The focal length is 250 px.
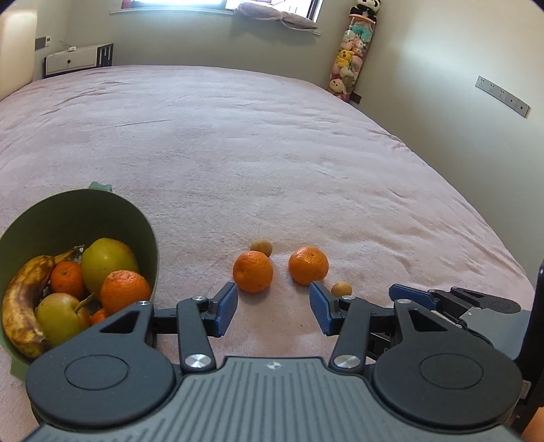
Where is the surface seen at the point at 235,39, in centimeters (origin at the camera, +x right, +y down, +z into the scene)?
(-31.7, -156.3, 167.2)

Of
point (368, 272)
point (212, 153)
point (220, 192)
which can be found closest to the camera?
point (368, 272)

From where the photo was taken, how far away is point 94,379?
0.04m

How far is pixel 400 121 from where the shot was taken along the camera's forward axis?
170.4 centimetres

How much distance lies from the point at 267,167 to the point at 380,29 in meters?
2.28

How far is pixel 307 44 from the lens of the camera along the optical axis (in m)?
1.86

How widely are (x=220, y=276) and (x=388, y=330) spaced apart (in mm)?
214

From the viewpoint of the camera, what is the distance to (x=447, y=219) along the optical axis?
52.0 cm

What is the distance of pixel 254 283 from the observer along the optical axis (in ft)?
0.85

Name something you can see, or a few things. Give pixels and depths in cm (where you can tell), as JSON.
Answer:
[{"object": "brown-spotted yellow banana", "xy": [20, 299]}, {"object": "deep olive-green plastic bowl", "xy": [142, 221], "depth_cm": 21.4}]

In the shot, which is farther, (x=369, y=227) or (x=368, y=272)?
(x=369, y=227)

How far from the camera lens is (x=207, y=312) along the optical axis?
10.3 cm

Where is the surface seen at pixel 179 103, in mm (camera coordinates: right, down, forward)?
(-278, -367, 652)

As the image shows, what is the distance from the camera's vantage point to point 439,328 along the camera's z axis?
0.07m

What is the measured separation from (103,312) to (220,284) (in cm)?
13.0

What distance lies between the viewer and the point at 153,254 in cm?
20.0

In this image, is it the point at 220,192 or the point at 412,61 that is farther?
the point at 412,61

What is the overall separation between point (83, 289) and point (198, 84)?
0.91 m
